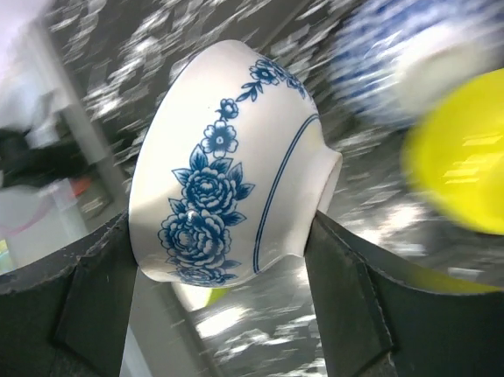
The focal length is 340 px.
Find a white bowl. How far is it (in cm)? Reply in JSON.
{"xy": [237, 169], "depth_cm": 11.1}
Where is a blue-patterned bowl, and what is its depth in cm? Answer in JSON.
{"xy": [425, 35], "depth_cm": 22.0}
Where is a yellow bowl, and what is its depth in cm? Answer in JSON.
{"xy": [454, 151], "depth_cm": 21.5}
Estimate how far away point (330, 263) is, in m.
0.102
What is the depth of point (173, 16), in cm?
46.5
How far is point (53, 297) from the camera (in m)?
0.032
